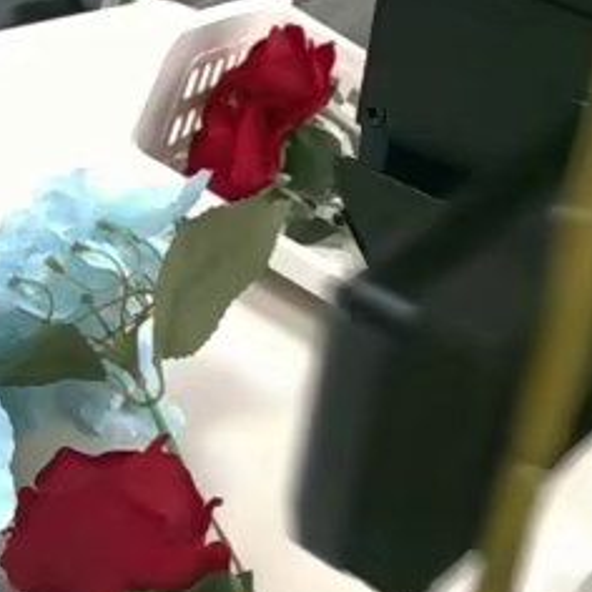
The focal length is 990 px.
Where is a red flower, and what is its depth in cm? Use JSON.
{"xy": [89, 535], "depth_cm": 36.7}
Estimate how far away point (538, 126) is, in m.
0.118
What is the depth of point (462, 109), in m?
0.123
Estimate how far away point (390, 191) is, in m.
0.130
